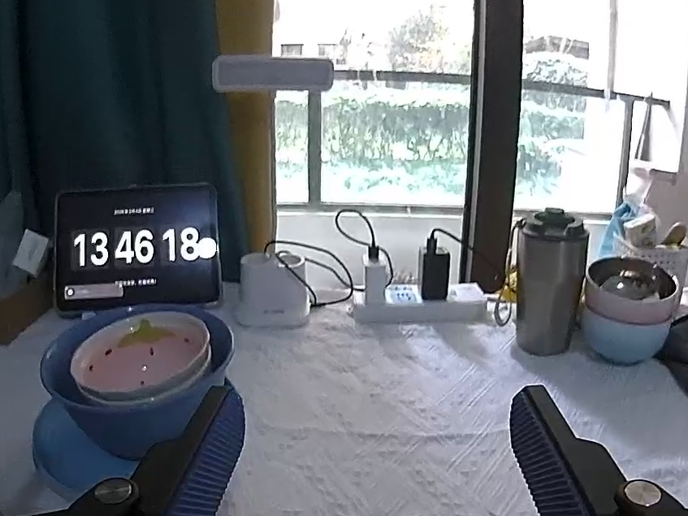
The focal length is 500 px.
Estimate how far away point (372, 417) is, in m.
0.471
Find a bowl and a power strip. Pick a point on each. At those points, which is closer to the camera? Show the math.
Bowl: pixel (642, 313), depth ≈ 50.1 cm
Power strip: pixel (466, 302), depth ≈ 68.1 cm
Comparison: 50.1 < 68.1
Answer: bowl
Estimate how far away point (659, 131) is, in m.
2.186
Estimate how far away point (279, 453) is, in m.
0.412
